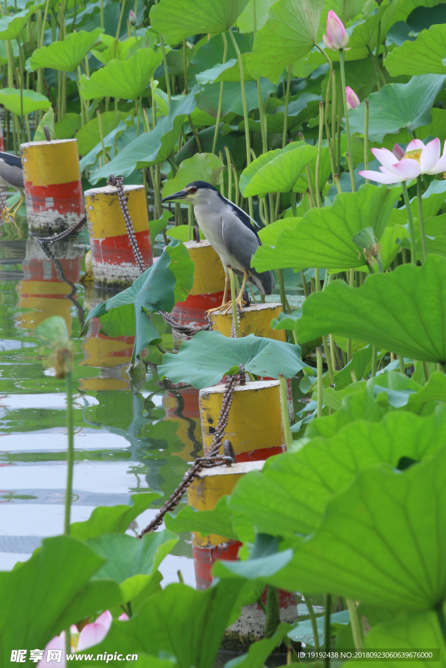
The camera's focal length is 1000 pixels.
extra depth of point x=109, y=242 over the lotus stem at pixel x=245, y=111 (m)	1.0
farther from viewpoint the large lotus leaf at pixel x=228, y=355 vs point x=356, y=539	large lotus leaf at pixel x=228, y=355
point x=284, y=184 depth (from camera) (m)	3.4
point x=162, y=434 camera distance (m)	3.5
